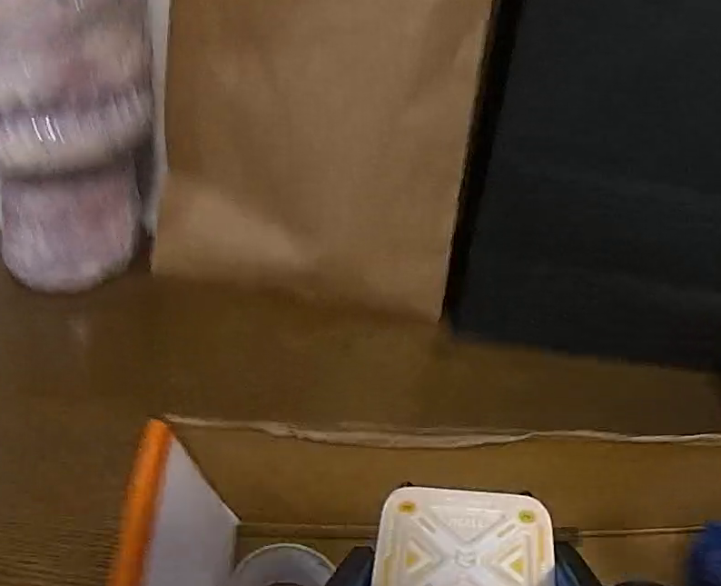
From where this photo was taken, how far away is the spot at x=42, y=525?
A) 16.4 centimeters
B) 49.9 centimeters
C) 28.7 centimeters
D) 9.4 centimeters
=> C
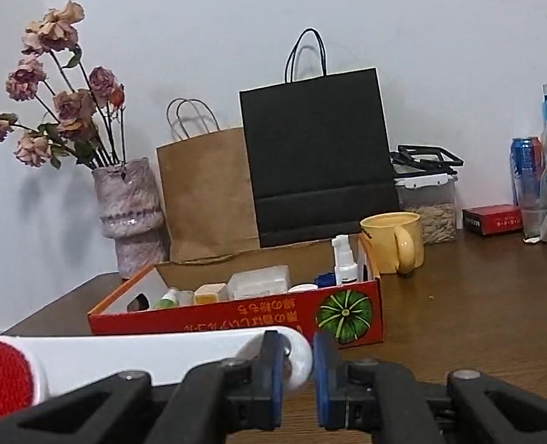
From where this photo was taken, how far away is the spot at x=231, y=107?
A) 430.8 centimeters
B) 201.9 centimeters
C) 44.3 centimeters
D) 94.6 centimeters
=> D
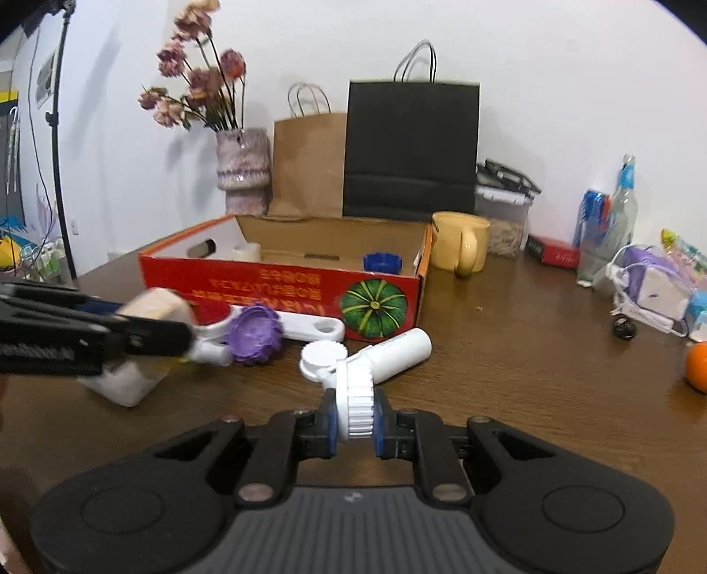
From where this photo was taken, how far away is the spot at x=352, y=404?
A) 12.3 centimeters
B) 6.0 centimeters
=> A
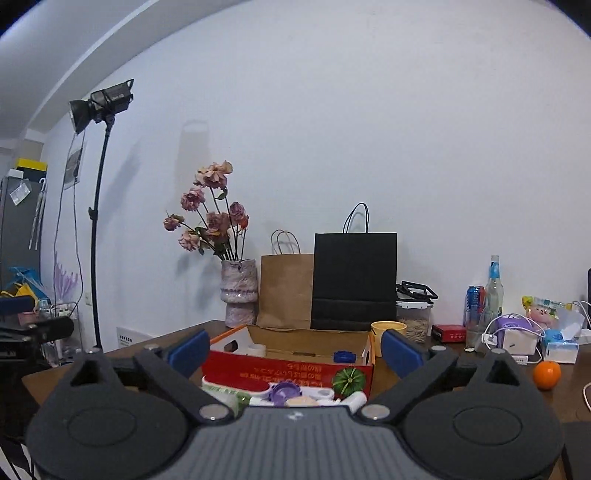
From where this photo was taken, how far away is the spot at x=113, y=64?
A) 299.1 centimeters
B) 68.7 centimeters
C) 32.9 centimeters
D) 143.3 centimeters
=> D
